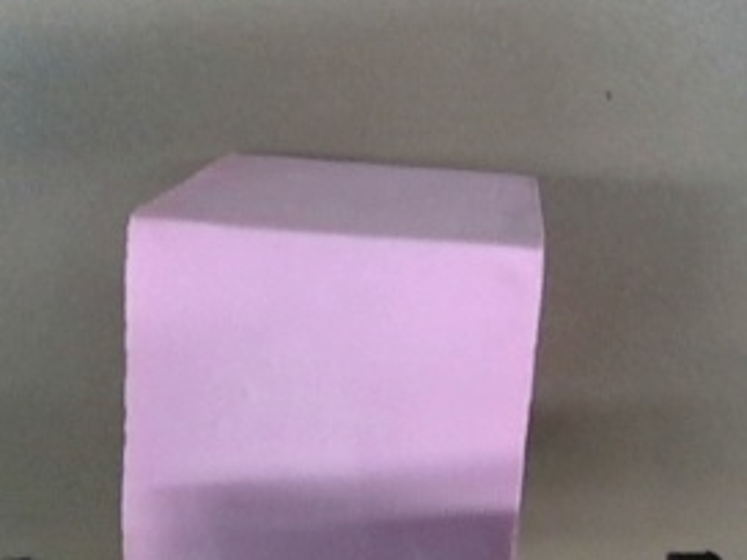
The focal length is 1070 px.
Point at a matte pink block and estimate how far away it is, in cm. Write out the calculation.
Pixel: (330, 317)
Edges: (128, 362), (531, 394)
Apparent size = sqrt((531 - 128)^2 + (394 - 362)^2) = 404 px
Actual size: about 6.1 cm
Distance = focal length * actual size / apparent size = 1070 * 6.1 / 404 = 16.2 cm
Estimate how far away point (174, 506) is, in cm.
16.5
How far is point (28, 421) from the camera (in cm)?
23.2
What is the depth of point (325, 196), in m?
0.18
